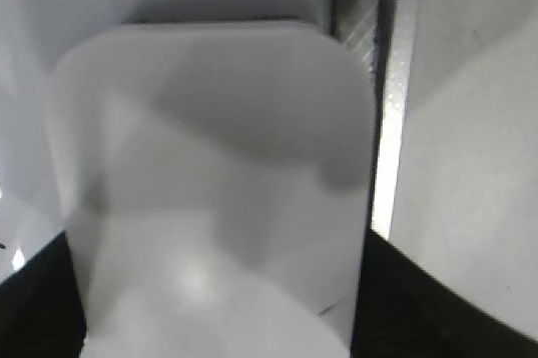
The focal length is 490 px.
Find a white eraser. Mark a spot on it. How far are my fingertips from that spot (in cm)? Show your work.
Where the fingertips would meet: pixel (214, 258), depth ≈ 12.1 cm
White eraser: pixel (217, 164), depth ≈ 9.2 cm
Ahead = object depth − fingertip depth = 9.2 − 12.1 = -2.9 cm
Right of the fingertips ≈ 0.1 cm
Down from the fingertips ≈ -2.4 cm
Total distance = √(ahead² + right² + down²) = √((-2.9)² + 0.1² + (-2.4)²) = 3.8 cm
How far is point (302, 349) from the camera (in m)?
0.11
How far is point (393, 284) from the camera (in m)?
0.09
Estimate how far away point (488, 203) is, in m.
0.14
